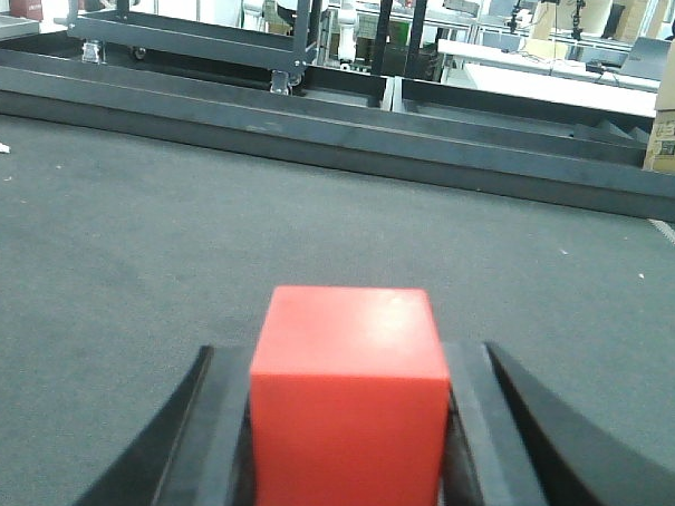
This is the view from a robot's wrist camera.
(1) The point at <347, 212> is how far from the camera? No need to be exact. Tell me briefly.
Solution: Maybe 78 cm.
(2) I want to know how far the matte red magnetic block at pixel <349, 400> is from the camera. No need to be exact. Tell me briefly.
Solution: I'd estimate 9 cm.
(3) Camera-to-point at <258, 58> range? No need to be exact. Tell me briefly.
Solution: That's 153 cm.
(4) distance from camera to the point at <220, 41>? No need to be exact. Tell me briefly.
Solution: It's about 150 cm away.
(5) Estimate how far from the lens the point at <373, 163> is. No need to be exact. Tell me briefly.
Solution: Approximately 91 cm.
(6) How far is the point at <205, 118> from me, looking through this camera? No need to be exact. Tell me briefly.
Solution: Its depth is about 89 cm.
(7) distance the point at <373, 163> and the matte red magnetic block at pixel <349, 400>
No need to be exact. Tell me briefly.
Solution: Somewhere around 83 cm.
